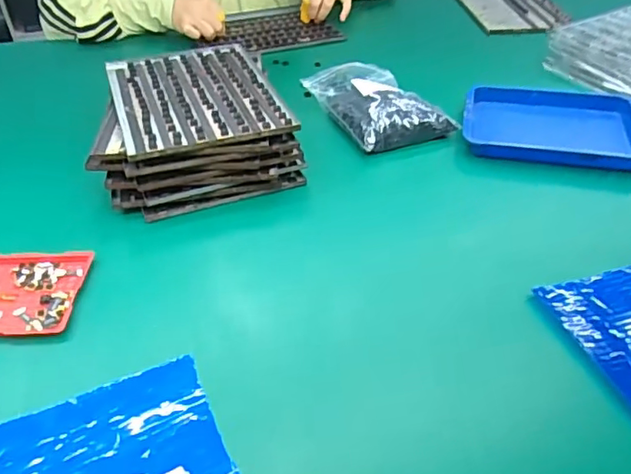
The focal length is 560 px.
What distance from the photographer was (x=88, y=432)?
1.300 ft

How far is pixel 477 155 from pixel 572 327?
296 mm

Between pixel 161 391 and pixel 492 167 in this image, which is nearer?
pixel 161 391

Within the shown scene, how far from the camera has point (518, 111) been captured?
729mm

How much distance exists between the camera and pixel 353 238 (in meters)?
0.55

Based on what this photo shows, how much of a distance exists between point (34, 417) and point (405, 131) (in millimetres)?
495

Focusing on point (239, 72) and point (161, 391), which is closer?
point (161, 391)

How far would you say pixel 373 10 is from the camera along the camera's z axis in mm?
1100

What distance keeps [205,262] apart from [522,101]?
477 millimetres

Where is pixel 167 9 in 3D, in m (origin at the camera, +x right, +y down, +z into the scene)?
(-0.246, -0.377, 0.933)

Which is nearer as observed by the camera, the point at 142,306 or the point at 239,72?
the point at 142,306

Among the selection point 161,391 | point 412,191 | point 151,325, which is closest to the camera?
point 161,391

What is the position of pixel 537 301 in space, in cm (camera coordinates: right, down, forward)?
(19.3, 5.6, 49.0)

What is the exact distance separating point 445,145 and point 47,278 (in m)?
0.48

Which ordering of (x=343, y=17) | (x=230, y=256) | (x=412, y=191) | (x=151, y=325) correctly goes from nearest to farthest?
(x=151, y=325) < (x=230, y=256) < (x=412, y=191) < (x=343, y=17)

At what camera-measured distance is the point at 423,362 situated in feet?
1.46

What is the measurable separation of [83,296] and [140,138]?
0.18 meters

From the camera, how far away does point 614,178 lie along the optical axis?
0.67 m

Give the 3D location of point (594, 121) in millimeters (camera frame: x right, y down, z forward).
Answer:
(357, -148, 720)

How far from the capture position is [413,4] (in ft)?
3.63

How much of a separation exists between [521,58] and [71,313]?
76.5cm

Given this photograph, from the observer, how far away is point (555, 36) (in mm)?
884

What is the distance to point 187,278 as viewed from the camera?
1.725ft
